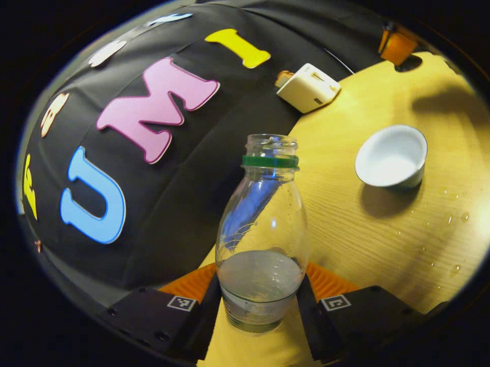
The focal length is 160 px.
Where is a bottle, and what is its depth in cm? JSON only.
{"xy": [263, 248], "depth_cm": 8.3}
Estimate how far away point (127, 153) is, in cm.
32.0
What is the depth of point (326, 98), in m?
0.377
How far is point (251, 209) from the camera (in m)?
0.085
